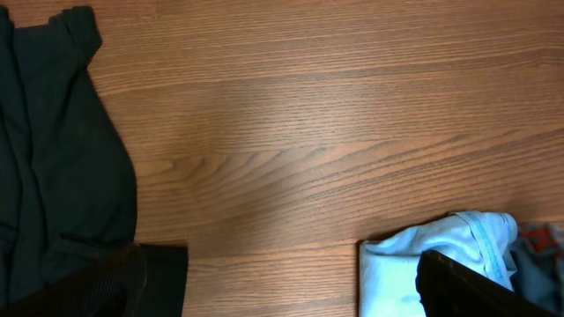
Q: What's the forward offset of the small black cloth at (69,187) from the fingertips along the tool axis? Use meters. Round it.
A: 0.21
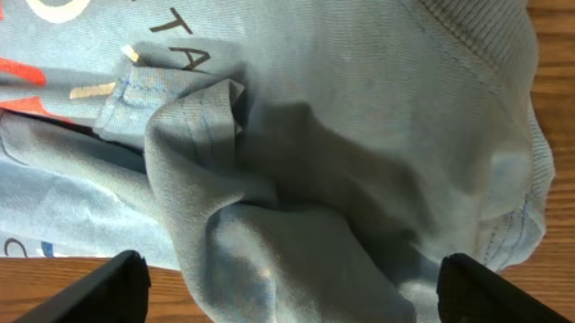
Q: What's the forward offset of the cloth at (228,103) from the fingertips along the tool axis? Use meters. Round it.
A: 0.05
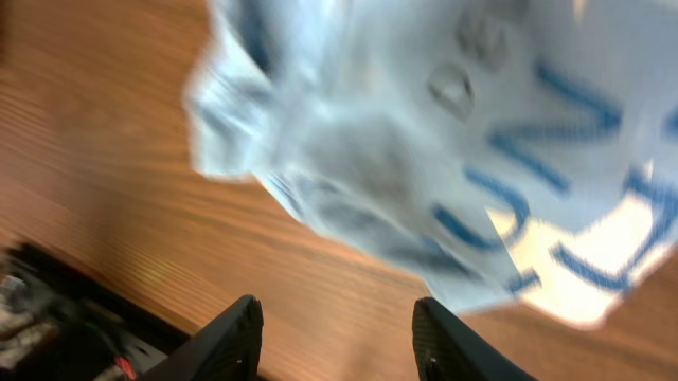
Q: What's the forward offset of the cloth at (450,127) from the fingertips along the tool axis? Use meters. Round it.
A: 0.10
